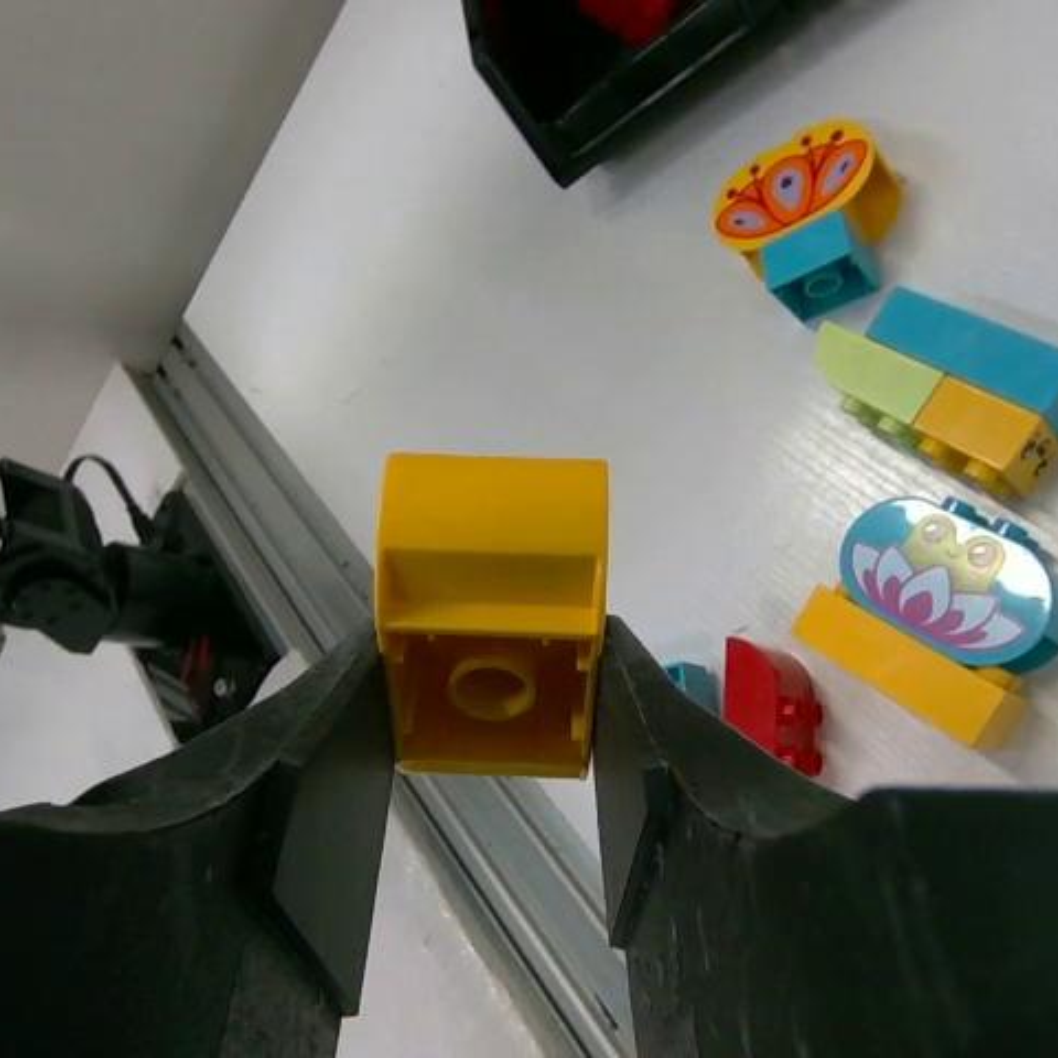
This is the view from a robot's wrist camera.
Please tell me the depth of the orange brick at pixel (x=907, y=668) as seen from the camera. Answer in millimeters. 254 mm
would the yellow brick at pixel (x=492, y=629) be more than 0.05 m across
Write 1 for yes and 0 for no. 0
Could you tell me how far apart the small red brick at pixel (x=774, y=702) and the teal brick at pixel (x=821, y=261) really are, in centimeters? 15 cm
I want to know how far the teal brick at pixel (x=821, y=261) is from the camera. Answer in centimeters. 30 cm
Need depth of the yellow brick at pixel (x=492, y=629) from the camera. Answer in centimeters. 13 cm
